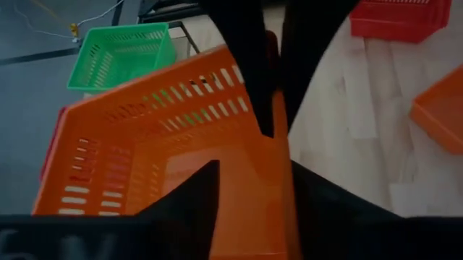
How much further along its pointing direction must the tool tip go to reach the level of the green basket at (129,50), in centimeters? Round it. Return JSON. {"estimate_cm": 34}
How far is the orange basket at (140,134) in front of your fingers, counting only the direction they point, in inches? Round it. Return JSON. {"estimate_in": 5}
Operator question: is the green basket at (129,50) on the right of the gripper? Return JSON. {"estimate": false}
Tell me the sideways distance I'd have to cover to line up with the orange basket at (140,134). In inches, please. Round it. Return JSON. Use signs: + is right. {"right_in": -4}
